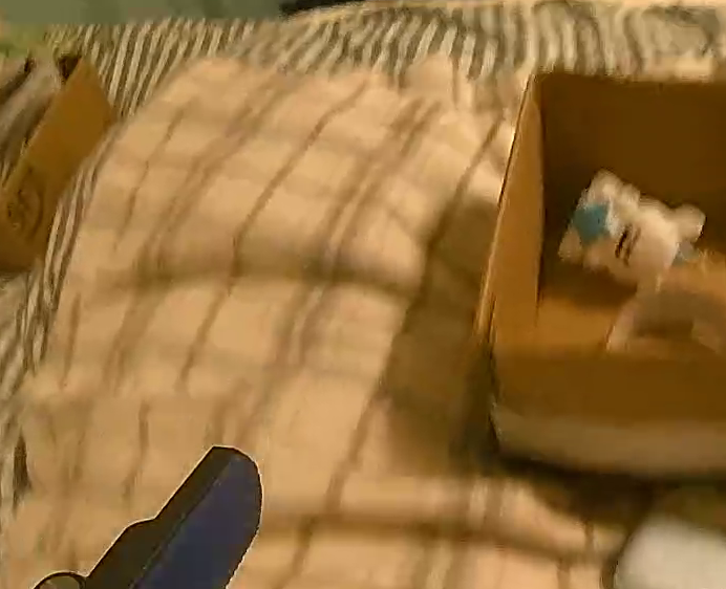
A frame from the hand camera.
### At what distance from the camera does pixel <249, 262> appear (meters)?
0.346 m

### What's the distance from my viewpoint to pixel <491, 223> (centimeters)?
37.8 cm

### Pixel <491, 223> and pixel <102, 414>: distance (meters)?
0.243 m

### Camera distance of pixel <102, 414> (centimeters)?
29.3 cm

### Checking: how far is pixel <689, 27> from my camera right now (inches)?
19.6 in

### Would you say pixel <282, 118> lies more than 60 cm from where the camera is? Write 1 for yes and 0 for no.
0

